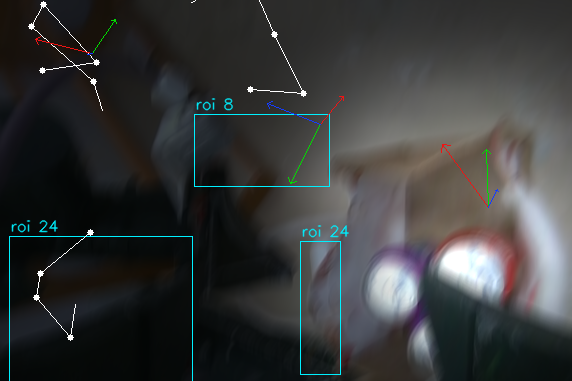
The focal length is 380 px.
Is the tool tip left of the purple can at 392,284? yes
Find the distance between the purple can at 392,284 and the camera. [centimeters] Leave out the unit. 32.7
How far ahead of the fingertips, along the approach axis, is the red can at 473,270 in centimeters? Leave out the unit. 7.9
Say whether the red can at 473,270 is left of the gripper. no
